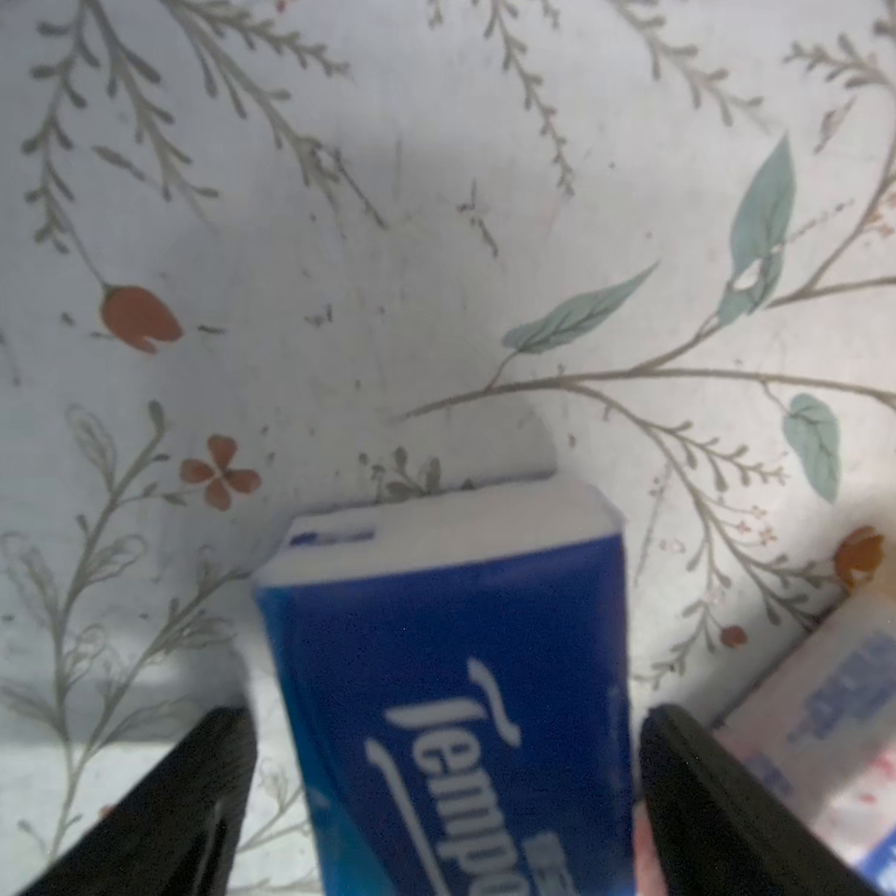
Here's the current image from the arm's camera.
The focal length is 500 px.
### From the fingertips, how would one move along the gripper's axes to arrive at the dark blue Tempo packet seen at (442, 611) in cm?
0.0 cm right, 4.0 cm up and 1.3 cm back

